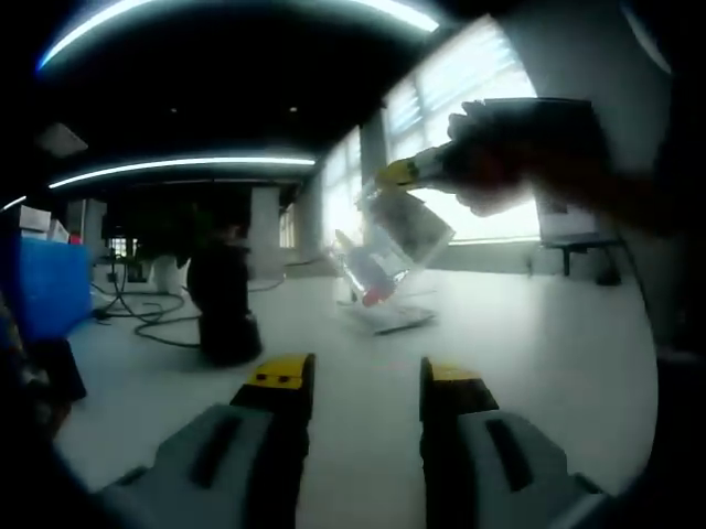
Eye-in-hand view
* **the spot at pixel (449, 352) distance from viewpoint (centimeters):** 28.0
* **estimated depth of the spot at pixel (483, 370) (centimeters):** 21.5
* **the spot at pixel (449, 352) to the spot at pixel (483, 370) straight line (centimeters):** 6.8
